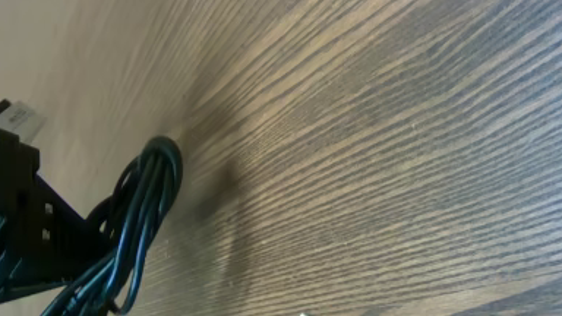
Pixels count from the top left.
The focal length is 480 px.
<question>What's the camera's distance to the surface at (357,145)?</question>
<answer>218 millimetres.</answer>
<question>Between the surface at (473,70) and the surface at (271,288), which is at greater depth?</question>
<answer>The surface at (271,288).</answer>
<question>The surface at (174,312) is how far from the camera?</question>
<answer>345 millimetres.</answer>
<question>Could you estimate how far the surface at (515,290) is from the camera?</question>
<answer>158 millimetres.</answer>
